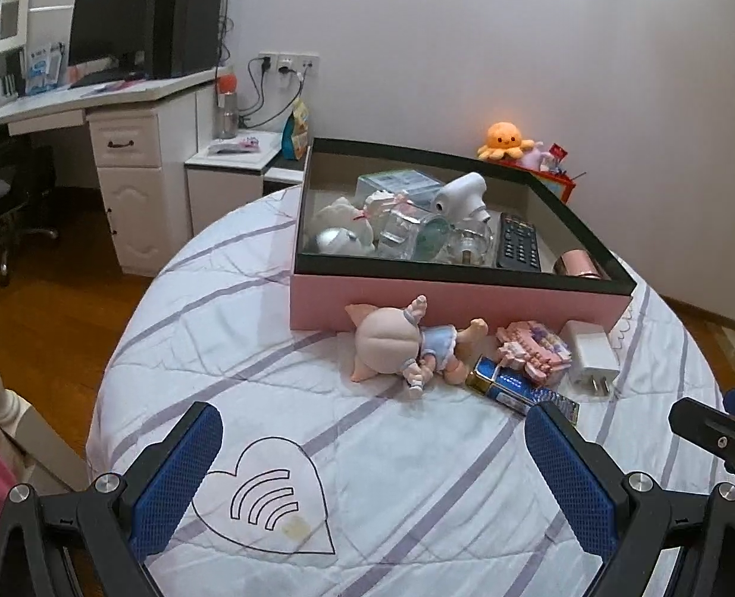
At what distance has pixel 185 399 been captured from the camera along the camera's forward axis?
0.181m

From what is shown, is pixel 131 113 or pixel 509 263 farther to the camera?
pixel 131 113

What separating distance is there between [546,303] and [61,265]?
1.792 m

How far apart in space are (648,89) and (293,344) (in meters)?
1.775

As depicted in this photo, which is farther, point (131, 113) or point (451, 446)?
point (131, 113)

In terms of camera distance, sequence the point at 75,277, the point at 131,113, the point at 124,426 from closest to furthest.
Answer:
the point at 124,426
the point at 131,113
the point at 75,277

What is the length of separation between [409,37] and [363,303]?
132.3cm

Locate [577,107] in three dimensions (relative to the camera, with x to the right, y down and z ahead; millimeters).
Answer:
(863, -787, 1181)

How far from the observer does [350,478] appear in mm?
165

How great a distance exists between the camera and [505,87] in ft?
3.900

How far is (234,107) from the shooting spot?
4.050ft

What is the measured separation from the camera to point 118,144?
89.6cm

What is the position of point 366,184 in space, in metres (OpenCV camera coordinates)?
(-0.001, -0.113, 0.355)

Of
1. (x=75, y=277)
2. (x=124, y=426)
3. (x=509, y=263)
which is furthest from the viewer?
(x=75, y=277)

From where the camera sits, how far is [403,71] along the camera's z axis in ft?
3.932

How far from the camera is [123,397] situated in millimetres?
174

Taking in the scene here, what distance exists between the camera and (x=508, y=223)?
38.1 centimetres

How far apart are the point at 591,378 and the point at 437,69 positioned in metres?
1.332

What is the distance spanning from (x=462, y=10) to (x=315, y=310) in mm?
1384

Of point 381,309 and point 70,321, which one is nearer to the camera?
point 381,309

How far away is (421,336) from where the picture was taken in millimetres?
223

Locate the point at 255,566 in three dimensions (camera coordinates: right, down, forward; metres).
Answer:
(-0.049, 0.117, 0.124)

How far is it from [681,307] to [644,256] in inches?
24.59
